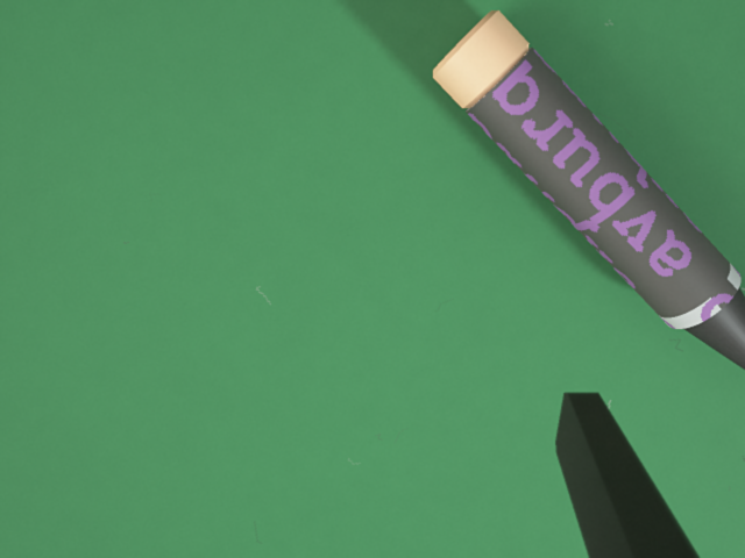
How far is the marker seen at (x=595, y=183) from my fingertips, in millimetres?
88 mm
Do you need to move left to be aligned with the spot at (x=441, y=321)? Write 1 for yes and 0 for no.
0
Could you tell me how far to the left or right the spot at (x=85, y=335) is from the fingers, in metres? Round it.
0.06 m to the left
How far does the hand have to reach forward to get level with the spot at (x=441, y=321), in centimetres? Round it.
7 cm
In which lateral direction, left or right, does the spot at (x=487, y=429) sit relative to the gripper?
right
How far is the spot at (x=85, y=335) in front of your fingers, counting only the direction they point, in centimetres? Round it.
8 cm
